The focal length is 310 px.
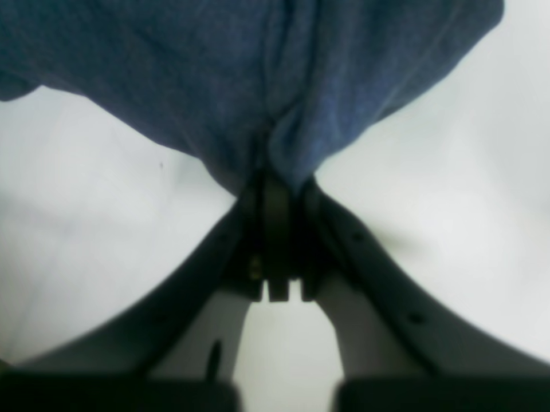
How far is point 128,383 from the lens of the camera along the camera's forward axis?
0.126ft

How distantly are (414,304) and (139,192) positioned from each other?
0.152m

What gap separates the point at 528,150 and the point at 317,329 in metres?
0.132

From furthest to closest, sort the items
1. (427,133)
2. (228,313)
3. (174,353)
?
(427,133) → (228,313) → (174,353)

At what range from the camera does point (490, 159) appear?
0.136m

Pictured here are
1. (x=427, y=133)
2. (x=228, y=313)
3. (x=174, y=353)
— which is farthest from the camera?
(x=427, y=133)

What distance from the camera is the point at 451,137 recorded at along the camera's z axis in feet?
0.454

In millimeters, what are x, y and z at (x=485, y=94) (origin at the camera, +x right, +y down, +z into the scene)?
(93, -49, 133)

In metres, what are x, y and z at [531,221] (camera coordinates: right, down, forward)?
(0.118, 0.007, 0.137)

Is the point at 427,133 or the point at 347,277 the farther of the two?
the point at 427,133

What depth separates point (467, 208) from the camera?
14.2cm

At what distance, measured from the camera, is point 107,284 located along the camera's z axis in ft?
0.610

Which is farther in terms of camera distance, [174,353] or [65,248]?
[65,248]

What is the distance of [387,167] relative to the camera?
0.480 feet

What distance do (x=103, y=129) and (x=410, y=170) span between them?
15.7 cm

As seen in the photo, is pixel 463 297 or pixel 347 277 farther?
pixel 463 297

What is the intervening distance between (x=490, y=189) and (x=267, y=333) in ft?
0.437

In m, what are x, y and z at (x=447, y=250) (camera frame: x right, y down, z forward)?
(0.084, 0.021, 0.147)

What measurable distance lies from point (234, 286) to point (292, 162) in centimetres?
4.4

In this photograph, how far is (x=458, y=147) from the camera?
0.139 m

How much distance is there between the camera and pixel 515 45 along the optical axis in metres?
0.128

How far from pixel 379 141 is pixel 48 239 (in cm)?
19.1

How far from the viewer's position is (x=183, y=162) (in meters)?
0.164
